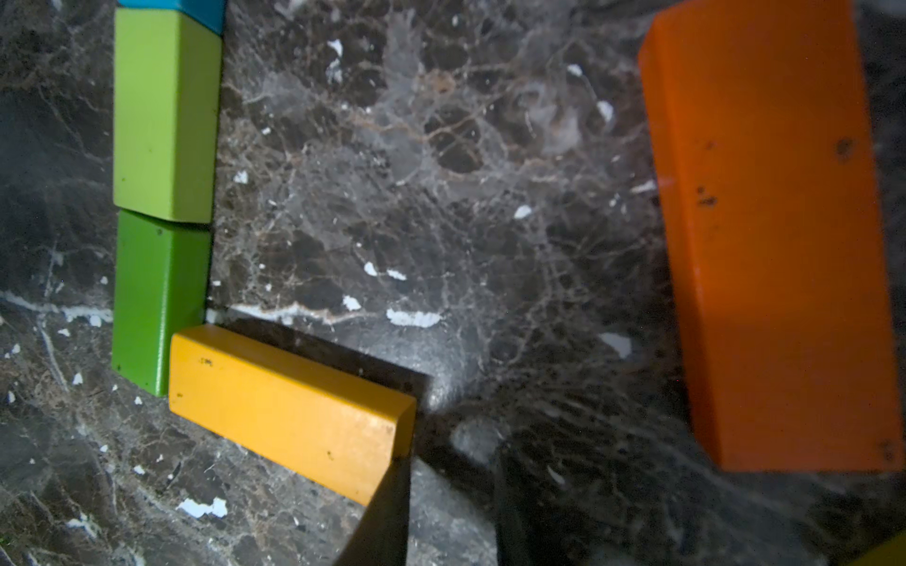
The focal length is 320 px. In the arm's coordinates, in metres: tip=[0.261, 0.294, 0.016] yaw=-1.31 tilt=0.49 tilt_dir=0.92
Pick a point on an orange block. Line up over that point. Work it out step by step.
Orange block: at (753, 85)
Spot straight below the gripper: (456, 460)
Offset right in the image ≈ 0.061 m
Offset up in the image ≈ 0.089 m
Image right, in the arm's axes = (cos(yaw), sin(yaw)) = (cos(-1.31), sin(-1.31)) = (0.258, -0.966)
Image up, in the arm's axes = (-sin(yaw), cos(yaw)) = (0.966, 0.258)
Move = offset right * image right + offset up * image up = 0.061 * (0.258, -0.966) + 0.089 * (0.966, 0.258) = (0.102, -0.036) m
Target = tip + move = (0.261, 0.294) + (0.102, -0.036) = (0.363, 0.258) m
Length of the move = sqrt(0.102^2 + (-0.036)^2) = 0.108 m
Lined up to begin with (within 0.02 m)? 0.108 >= 0.02, so no
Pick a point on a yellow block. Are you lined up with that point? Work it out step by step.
Yellow block: at (322, 421)
Spot straight below the gripper: (456, 460)
Offset right in the image ≈ -0.038 m
Offset up in the image ≈ 0.013 m
Image right, in the arm's axes = (cos(yaw), sin(yaw)) = (cos(-1.31), sin(-1.31)) = (0.258, -0.966)
Image up, in the arm's axes = (-sin(yaw), cos(yaw)) = (0.966, 0.258)
Move = offset right * image right + offset up * image up = -0.038 * (0.258, -0.966) + 0.013 * (0.966, 0.258) = (0.003, 0.040) m
Target = tip + move = (0.261, 0.294) + (0.003, 0.040) = (0.264, 0.334) m
Length of the move = sqrt(0.003^2 + 0.040^2) = 0.040 m
Lined up (within 0.02 m)? 0.040 >= 0.02, so no
